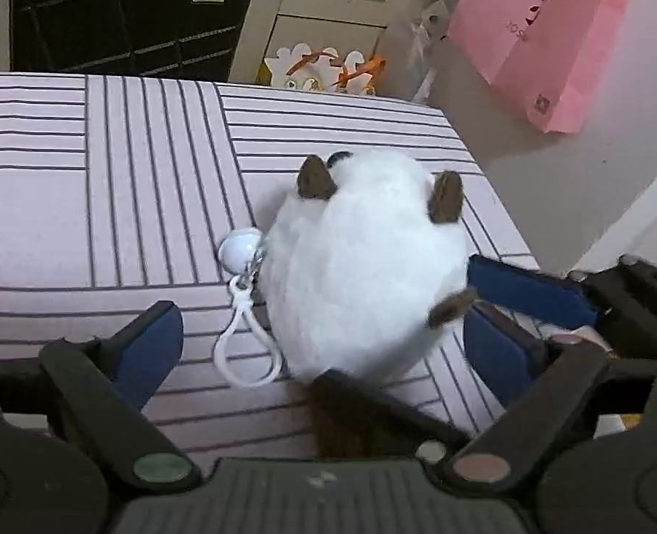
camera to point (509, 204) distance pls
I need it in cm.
93.5 centimeters
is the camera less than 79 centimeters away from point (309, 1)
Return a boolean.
false
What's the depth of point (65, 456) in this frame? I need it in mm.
61 millimeters
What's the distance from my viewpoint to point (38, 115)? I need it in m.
0.224 meters
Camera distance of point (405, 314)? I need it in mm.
171 millimeters
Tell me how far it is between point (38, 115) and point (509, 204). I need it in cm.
84.9 centimeters
